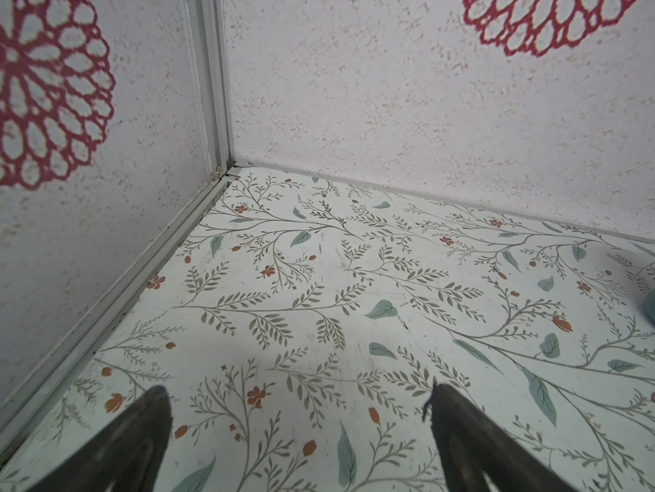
**I'd like the distance from the camera to the point at x=414, y=242.
(A) 0.726 m
(B) 0.077 m
(C) 0.163 m
(D) 0.344 m**
D

**Less than 0.2 m between the lens and the point at x=305, y=45?
(A) No
(B) Yes**
A

**Depth estimate for the point at x=632, y=479, please.
(A) 0.502 m
(B) 0.317 m
(C) 0.200 m
(D) 0.795 m**
C

**distance from camera to the point at x=350, y=100?
(A) 0.398 m
(B) 0.054 m
(C) 0.105 m
(D) 0.204 m**
A

**Please determine whether the point at x=174, y=462 is closer to the camera than the point at x=238, y=62.
(A) No
(B) Yes**
B

**Work out how far the point at x=41, y=225 is from the camera's viewpoint.
(A) 0.209 m
(B) 0.804 m
(C) 0.513 m
(D) 0.328 m**
A

**For the log: distance between the point at x=350, y=100 and the point at x=238, y=62?
(A) 0.168 m
(B) 0.362 m
(C) 0.780 m**
A

